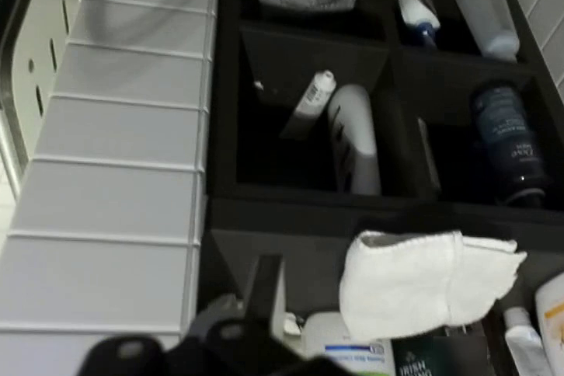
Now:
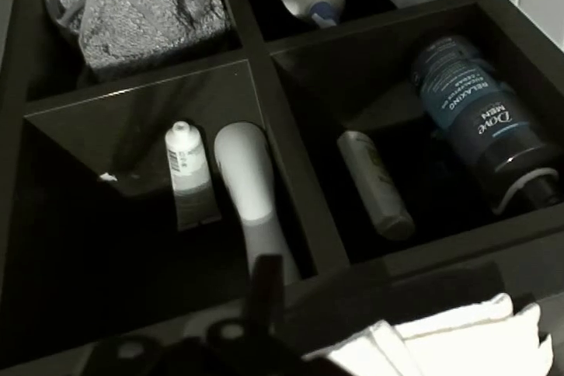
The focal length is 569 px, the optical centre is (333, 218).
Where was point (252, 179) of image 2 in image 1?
[366, 128]
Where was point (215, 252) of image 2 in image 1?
[301, 162]
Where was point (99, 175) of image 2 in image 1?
[255, 81]
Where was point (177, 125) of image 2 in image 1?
[326, 72]
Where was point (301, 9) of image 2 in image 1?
[413, 22]
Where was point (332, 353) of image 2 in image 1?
[430, 239]
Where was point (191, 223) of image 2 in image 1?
[289, 135]
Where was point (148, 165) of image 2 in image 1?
[288, 88]
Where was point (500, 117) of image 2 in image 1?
[527, 151]
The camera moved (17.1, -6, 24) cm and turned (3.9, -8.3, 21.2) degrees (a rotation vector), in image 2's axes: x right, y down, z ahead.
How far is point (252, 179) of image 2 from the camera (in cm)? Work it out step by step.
Same point in image 1: (366, 128)
Lens distortion: small
Without the rotation = (366, 128) rotated by (-3.9, 8.3, -21.2) degrees = (419, 144)
Disparity in x = 419 - 252 = 167 px
Pixels from centre = 419 - 333 = 86 px
Depth = (focal length * move right - pixels from centre * move ahead) / disparity = (569 * 17.1 - 86 * 24) / 167 = (9729.9 - 2064) / 167 = 7665.9 / 167 = 45.9 cm
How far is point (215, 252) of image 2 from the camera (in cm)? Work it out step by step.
Same point in image 1: (301, 162)
Lens distortion: small
Without the rotation = (301, 162) rotated by (-3.9, 8.3, -21.2) degrees = (371, 200)
Disparity in x = 371 - 215 = 156 px
Pixels from centre = 371 - 333 = 38 px
Depth = (focal length * move right - pixels from centre * move ahead) / disparity = (569 * 17.1 - 38 * 24) / 156 = (9729.9 - 912) / 156 = 8817.9 / 156 = 56.5 cm
